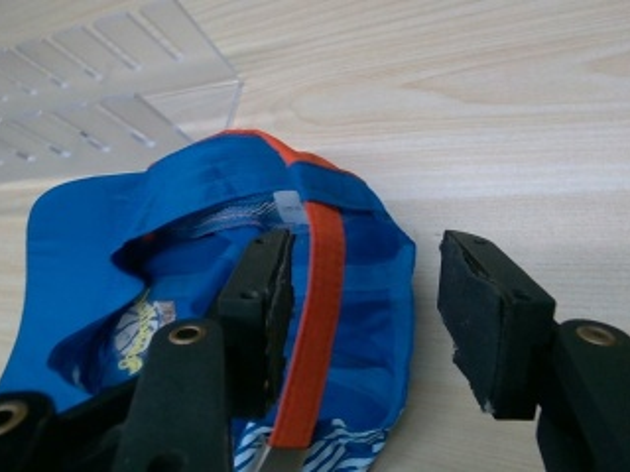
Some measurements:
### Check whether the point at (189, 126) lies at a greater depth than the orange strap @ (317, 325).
yes

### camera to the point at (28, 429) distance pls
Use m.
Maybe 0.055 metres.

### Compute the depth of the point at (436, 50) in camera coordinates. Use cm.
Roughly 23.1 centimetres.

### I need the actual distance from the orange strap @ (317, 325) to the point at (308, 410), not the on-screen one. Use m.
Around 0.027 metres.

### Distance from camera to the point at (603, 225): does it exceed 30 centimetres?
no

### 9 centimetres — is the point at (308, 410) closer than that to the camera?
no

